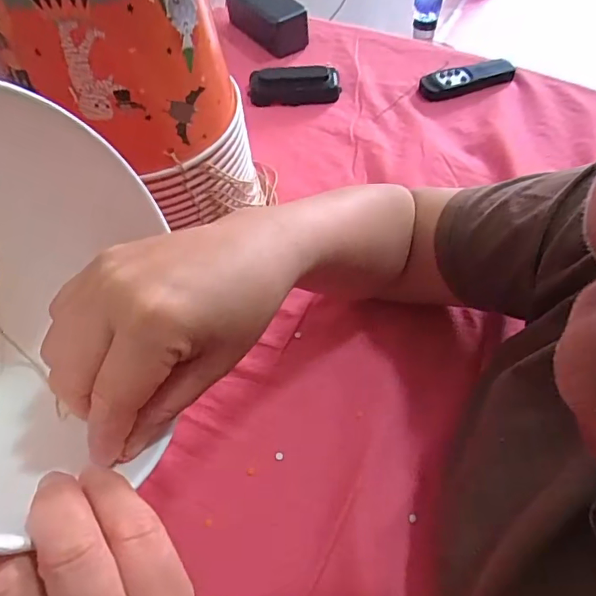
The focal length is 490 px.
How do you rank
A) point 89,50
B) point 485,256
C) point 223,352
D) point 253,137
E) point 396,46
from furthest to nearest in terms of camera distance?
point 396,46 → point 253,137 → point 485,256 → point 89,50 → point 223,352

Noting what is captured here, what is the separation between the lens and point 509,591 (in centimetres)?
24.9

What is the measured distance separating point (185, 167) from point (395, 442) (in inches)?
9.72

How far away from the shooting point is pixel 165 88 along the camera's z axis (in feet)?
1.000

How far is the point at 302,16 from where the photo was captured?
636mm

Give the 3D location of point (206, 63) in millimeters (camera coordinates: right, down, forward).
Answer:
(-61, -155, 325)

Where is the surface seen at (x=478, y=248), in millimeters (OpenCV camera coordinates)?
(120, -33, 327)

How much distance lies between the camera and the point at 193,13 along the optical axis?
0.984 ft

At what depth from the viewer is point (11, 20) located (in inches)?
10.46

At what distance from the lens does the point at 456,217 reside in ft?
1.111

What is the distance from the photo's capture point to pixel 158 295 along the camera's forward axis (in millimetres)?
183

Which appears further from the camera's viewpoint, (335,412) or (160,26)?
(335,412)

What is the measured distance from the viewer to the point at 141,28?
0.278 metres

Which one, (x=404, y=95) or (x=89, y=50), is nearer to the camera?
(x=89, y=50)

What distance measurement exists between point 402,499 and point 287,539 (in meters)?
0.084

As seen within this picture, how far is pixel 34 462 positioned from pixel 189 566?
0.459ft

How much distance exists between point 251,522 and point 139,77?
29.6 cm

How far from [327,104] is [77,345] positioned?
0.493m

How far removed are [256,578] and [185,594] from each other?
0.180 meters

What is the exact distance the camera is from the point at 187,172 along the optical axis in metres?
0.347

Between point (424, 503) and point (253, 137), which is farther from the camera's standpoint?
point (253, 137)

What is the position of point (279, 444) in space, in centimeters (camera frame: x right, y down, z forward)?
(-1.4, 10.8, 36.3)

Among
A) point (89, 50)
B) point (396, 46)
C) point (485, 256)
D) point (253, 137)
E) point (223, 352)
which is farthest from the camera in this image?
point (396, 46)
